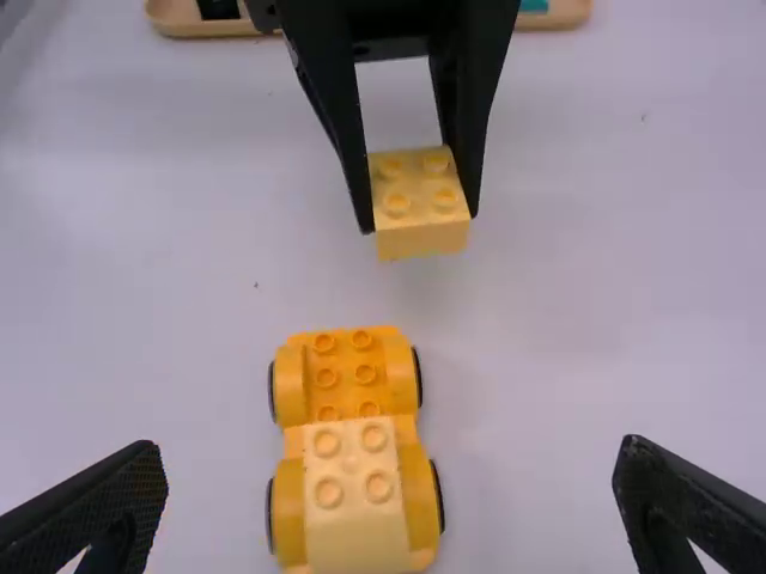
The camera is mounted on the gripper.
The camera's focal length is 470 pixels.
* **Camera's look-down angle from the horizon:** 55 degrees
